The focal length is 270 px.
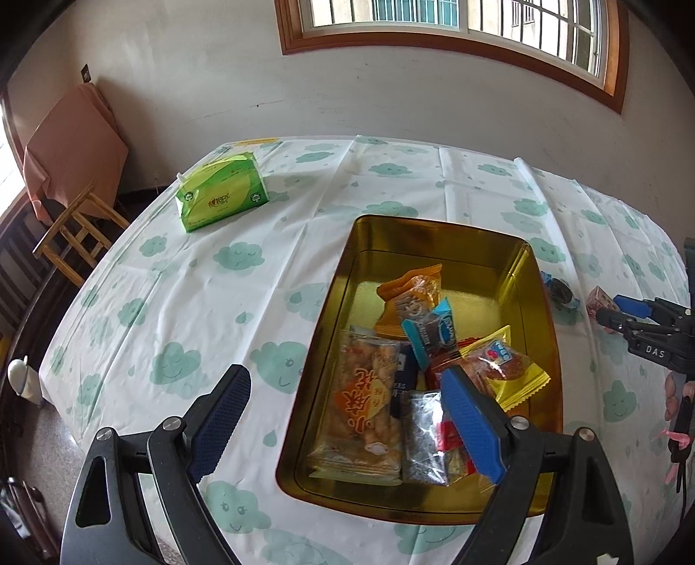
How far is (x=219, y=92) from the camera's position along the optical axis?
99.9 cm

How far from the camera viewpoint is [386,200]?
34.8cm

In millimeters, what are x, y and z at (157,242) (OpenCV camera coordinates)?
(-303, -86, 348)

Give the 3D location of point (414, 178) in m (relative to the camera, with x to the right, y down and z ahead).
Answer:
(0.107, -0.182, 0.380)

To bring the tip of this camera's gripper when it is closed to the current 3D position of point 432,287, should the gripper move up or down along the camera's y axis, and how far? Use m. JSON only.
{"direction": "up", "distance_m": 0.041}

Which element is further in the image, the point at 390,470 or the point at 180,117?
the point at 180,117

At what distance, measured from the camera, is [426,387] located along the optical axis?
0.603 feet

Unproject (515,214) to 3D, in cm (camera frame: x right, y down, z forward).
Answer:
(24.7, -11.8, 32.0)

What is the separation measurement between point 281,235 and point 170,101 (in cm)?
167.4

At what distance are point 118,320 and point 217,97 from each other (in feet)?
4.558

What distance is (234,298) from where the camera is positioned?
0.265 meters

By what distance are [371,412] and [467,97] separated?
119.2cm

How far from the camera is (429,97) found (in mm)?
847

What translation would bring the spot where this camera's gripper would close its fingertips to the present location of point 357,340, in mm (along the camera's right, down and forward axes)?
(8, -3, 56)

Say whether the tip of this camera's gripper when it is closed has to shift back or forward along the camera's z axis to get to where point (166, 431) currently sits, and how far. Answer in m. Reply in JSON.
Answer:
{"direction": "back", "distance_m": 0.069}

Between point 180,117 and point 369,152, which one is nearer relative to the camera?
point 369,152

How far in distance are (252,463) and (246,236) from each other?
263 millimetres

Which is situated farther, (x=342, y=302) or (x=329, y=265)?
(x=329, y=265)

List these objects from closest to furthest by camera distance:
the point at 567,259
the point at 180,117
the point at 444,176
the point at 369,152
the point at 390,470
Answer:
1. the point at 390,470
2. the point at 567,259
3. the point at 444,176
4. the point at 369,152
5. the point at 180,117

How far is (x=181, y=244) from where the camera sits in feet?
1.095

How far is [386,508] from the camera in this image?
0.460 feet

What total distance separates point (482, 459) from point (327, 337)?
0.474ft

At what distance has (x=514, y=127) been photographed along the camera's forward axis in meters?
0.807

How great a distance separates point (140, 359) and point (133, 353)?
18mm

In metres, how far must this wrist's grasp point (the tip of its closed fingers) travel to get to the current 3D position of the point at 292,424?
0.052

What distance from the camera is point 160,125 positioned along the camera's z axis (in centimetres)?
119.0

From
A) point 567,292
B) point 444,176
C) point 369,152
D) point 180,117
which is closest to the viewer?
point 567,292
